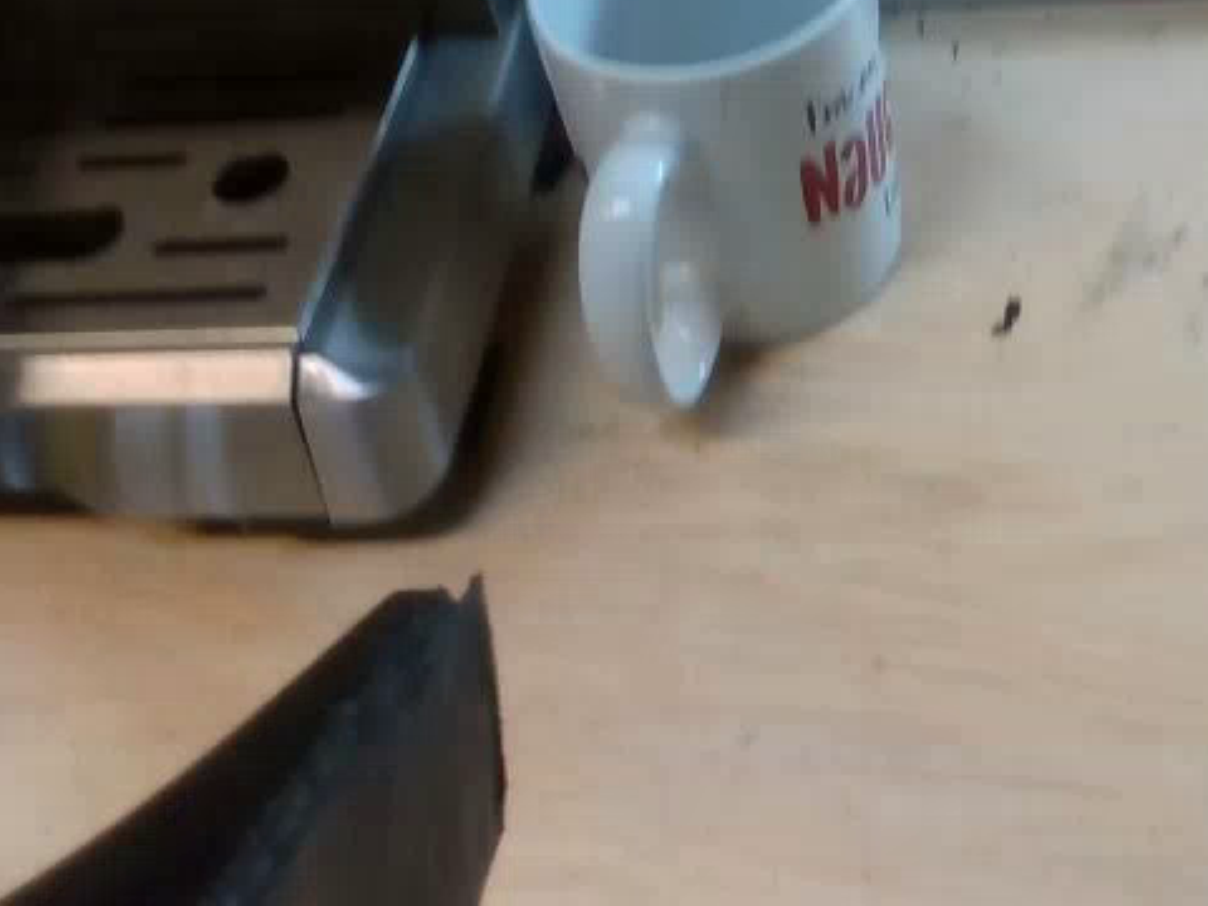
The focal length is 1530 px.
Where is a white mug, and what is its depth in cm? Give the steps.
Position in the image: (703, 1)
Endpoints: (580, 156), (888, 101)
Size in the image = sqrt((888 - 580)^2 + (156 - 101)^2) = 313 px
Real size: about 7.5 cm
Depth = focal length * real size / size in the image = 1530 * 7.5 / 313 = 36.7 cm
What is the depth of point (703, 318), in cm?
37.6
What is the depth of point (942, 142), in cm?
44.4
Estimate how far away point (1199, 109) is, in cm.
44.0
